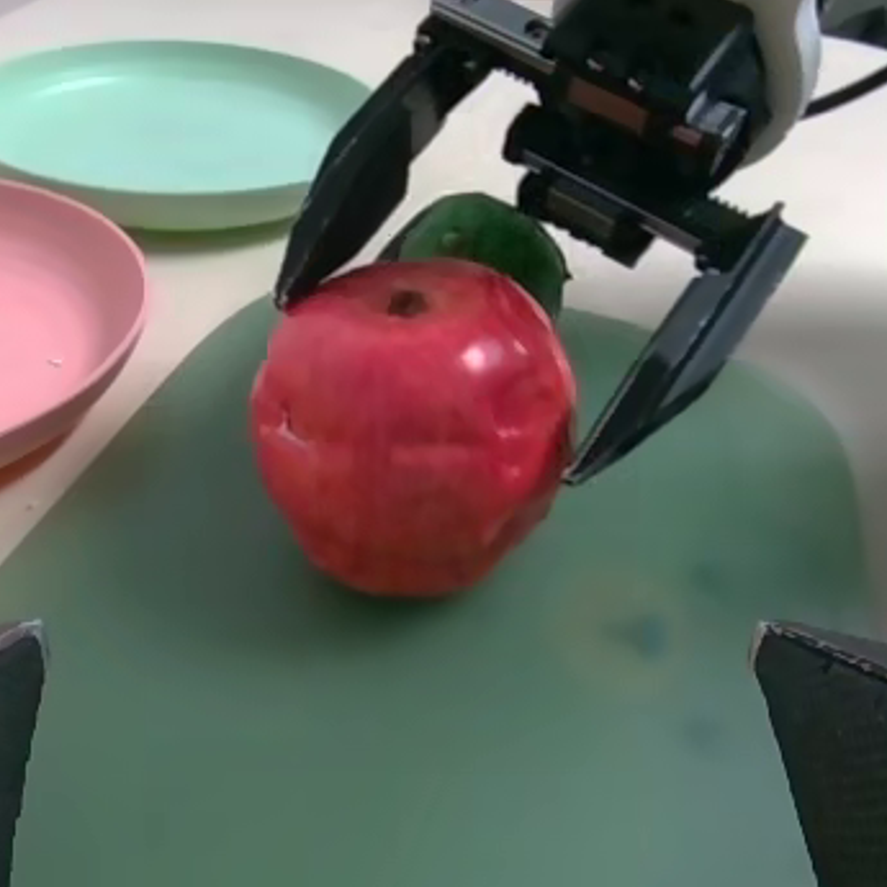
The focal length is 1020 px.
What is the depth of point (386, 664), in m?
0.234
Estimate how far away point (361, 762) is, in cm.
21.3
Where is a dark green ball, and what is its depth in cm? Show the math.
Position in the image: (484, 235)
Edges: (412, 220), (568, 273)
Apparent span = sqrt((568 - 412)^2 + (273 - 220)^2) = 165 px
True span ≈ 4.6 cm
Distance = focal length * true span / apparent span = 1020 * 4.6 / 165 = 28.4 cm
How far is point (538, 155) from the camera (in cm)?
24.9
